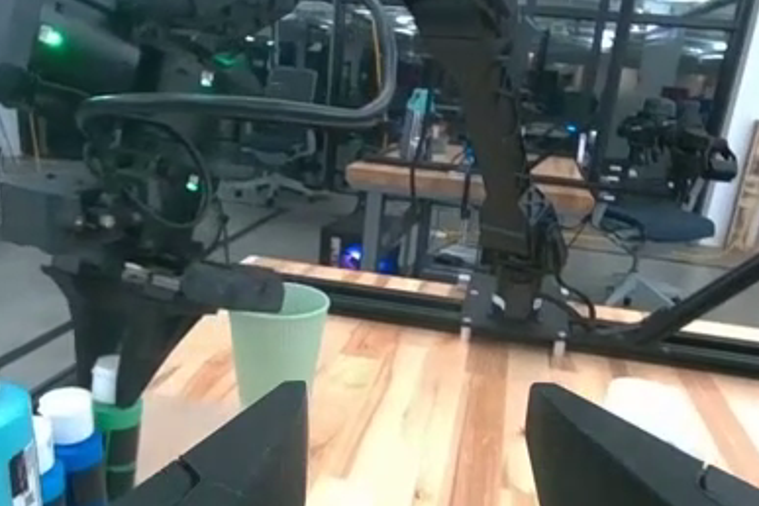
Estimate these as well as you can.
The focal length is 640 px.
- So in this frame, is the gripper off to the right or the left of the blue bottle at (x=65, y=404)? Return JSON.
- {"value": "right"}
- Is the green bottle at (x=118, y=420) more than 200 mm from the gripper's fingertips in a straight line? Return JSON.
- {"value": true}
